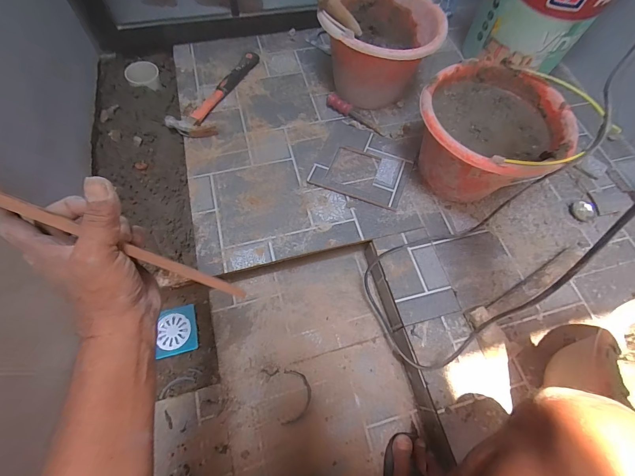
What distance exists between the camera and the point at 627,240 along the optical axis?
68.3cm

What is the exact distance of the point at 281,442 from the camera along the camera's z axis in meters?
0.579

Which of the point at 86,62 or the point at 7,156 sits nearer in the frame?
the point at 7,156

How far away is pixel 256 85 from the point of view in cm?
86.8

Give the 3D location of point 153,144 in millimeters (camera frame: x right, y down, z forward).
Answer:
(-427, -244, 788)

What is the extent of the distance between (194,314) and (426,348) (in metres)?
0.498

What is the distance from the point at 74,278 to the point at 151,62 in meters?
0.940

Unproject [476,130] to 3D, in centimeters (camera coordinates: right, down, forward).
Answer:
(32.1, -21.7, 60.9)

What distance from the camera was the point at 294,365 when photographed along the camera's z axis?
2.088ft

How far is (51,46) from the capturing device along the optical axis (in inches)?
30.45

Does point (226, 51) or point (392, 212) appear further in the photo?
point (226, 51)

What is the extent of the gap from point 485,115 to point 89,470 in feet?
2.573

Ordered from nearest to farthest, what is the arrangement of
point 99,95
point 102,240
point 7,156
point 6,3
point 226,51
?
point 102,240
point 7,156
point 6,3
point 99,95
point 226,51

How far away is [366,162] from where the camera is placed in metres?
0.757

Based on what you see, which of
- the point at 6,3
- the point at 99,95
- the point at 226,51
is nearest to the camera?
the point at 6,3

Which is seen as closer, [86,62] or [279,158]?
[279,158]

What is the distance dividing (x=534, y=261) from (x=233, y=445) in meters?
0.718

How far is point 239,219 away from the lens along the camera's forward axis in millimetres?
680

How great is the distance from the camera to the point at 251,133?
0.790m

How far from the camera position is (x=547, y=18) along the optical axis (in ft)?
2.421

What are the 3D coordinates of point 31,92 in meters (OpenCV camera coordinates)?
(-0.585, -0.298, 0.619)

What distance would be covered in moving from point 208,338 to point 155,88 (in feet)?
2.427

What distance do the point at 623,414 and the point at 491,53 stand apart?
93.3cm
